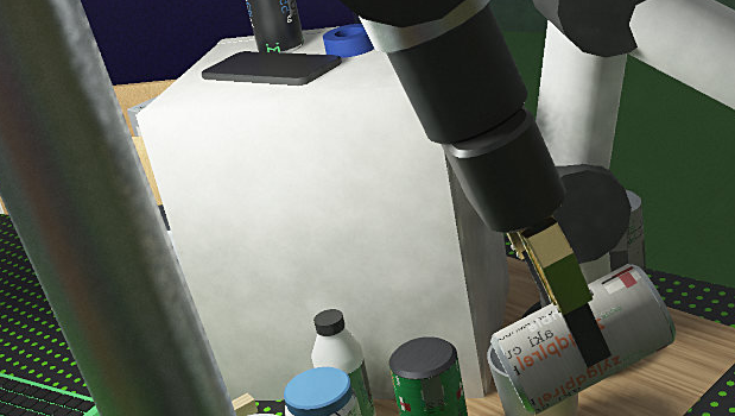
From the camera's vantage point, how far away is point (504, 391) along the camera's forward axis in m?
0.93

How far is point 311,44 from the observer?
3.666ft

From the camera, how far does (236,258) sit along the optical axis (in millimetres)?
1053

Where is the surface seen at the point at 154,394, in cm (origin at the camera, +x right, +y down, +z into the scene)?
(-13.4, 11.7, 63.4)

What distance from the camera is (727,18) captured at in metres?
0.88

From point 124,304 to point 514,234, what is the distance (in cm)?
28.6

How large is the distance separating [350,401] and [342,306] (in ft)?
0.47

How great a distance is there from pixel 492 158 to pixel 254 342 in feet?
1.84

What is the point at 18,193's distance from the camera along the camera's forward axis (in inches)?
22.57

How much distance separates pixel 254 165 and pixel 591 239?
34.7cm

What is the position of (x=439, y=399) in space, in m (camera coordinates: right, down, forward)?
(0.068, 0.180, 0.929)

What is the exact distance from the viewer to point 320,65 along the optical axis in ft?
3.32

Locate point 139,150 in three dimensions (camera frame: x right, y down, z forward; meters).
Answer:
(-0.239, -0.060, 1.050)

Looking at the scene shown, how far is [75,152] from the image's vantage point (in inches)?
22.23

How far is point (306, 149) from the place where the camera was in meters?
0.97

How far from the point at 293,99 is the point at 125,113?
370mm

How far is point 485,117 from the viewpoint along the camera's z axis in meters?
0.62

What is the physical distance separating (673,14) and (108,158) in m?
0.55
